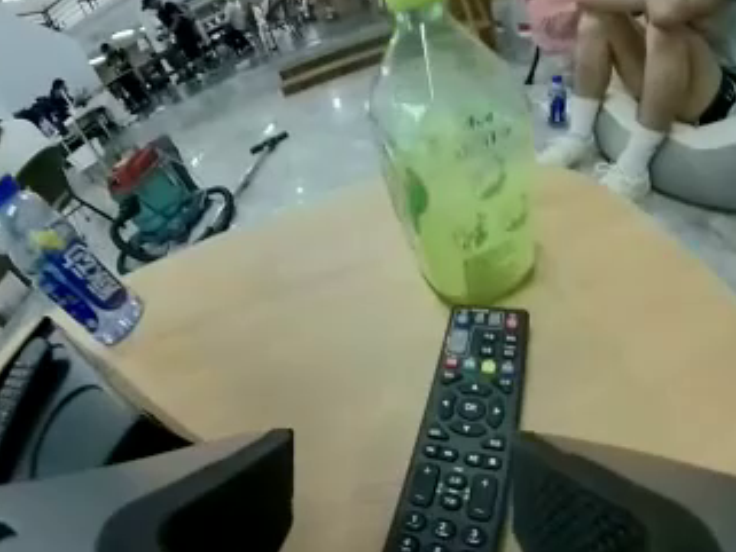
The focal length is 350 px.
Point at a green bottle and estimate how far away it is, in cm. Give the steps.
Position in the image: (452, 163)
Edges: (379, 149), (530, 119)
Apparent size = sqrt((530 - 379)^2 + (149 - 119)^2) = 154 px
Actual size: about 7.9 cm
Depth = focal length * actual size / apparent size = 350 * 7.9 / 154 = 18.0 cm
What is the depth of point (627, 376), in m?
0.174
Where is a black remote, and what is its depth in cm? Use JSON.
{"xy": [457, 486], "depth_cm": 14.3}
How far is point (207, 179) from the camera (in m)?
1.930
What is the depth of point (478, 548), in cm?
12.2
